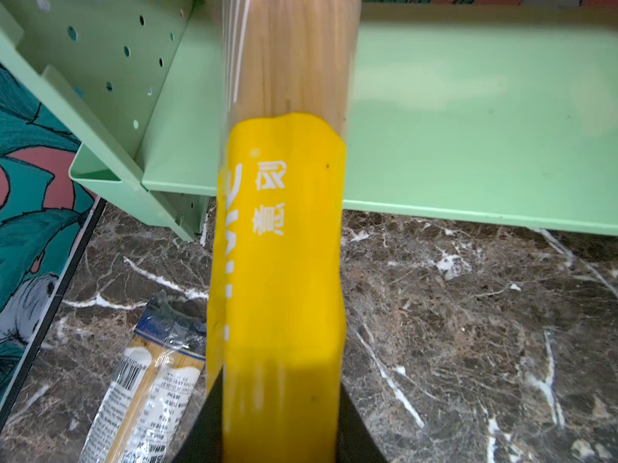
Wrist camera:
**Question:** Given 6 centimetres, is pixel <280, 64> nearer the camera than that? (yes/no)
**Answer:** no

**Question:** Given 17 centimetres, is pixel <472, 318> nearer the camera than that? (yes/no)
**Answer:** no

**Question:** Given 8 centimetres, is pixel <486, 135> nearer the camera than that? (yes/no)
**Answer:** no

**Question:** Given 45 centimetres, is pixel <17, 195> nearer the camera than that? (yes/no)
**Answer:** yes

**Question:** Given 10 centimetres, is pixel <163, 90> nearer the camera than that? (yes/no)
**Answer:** no

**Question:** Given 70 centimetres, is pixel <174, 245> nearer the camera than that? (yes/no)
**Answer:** yes

